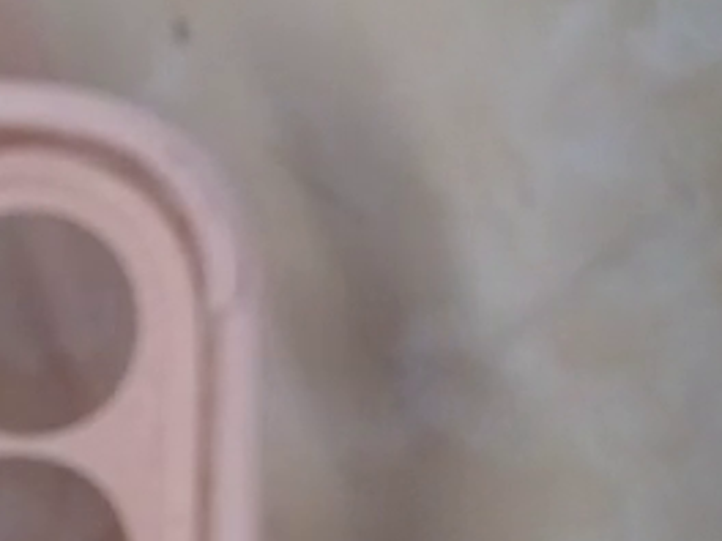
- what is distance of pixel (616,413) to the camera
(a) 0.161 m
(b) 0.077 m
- (a)
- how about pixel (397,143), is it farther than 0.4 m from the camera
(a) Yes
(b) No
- (b)
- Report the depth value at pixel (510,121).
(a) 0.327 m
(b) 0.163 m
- (b)
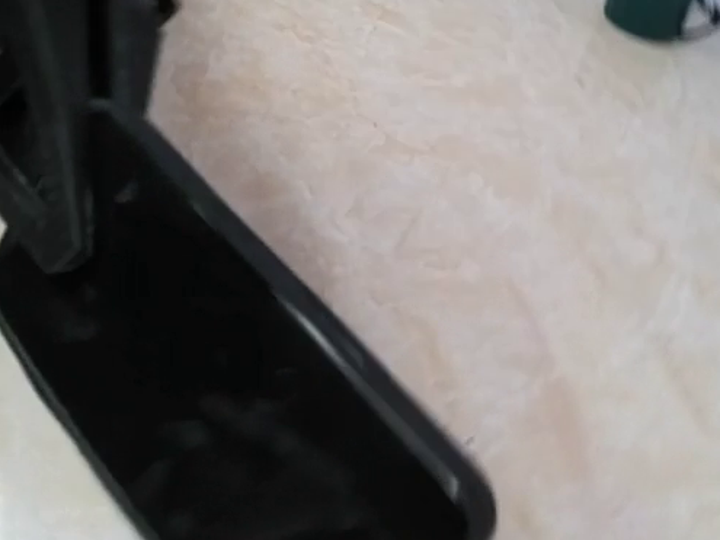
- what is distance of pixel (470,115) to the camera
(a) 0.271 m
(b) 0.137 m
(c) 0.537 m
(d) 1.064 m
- (c)
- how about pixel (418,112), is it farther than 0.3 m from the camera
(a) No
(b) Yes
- (b)
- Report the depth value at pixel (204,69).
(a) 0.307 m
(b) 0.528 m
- (b)
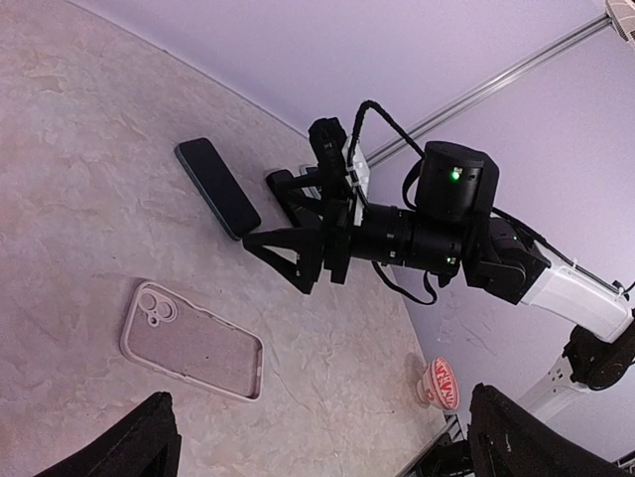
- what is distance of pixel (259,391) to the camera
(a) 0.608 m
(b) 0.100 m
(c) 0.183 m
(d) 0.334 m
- (d)
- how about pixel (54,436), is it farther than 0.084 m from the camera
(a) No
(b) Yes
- (b)
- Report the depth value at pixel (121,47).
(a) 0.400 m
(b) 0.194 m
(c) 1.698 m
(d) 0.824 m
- (a)
